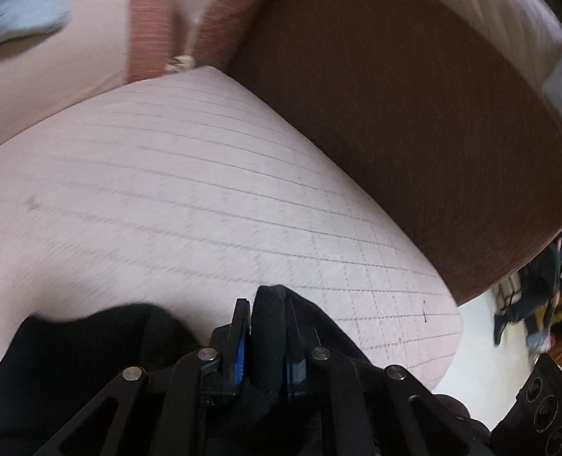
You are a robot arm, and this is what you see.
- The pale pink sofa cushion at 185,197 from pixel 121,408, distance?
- 9.0 in
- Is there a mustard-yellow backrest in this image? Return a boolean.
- false
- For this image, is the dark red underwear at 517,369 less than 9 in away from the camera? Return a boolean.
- dark red underwear not found
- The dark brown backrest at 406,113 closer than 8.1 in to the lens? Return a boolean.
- false
